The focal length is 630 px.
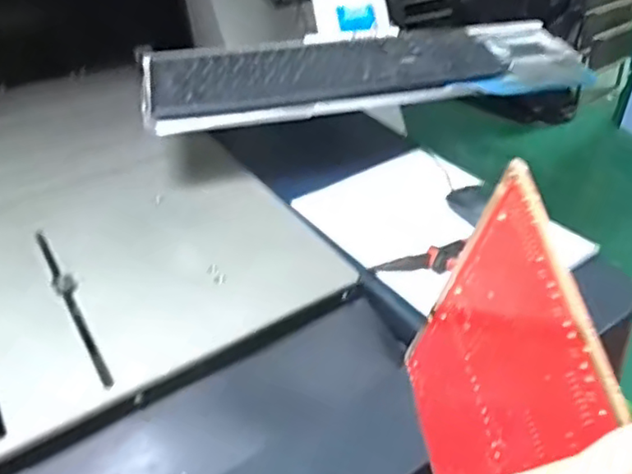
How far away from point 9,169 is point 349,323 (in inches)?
21.02

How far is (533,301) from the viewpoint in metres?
0.248

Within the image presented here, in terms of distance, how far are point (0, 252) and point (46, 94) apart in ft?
1.469

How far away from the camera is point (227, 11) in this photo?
1.118 m

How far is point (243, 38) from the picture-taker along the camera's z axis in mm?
1154

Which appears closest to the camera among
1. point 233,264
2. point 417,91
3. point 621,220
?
point 233,264

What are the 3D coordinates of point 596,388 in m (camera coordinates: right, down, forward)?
(0.098, 0.053, 0.213)

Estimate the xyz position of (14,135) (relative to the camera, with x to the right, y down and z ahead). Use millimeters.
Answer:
(-412, -151, 986)

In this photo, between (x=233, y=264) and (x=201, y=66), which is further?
(x=201, y=66)

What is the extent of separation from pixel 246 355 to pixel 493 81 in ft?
1.607

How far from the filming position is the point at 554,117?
2714mm

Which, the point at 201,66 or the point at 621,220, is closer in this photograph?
the point at 201,66

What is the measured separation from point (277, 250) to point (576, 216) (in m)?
1.433

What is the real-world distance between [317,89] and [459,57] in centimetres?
21.2

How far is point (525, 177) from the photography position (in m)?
0.246

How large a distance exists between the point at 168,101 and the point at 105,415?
359mm

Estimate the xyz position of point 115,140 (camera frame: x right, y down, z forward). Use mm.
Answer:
(-271, -143, 959)

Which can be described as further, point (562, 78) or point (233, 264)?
point (562, 78)

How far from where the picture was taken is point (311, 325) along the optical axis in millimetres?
622

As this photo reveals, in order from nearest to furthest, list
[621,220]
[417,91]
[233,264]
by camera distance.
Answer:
1. [233,264]
2. [417,91]
3. [621,220]

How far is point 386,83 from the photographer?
0.799m

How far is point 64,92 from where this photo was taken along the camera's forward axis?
43.95 inches

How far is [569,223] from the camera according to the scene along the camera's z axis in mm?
1837
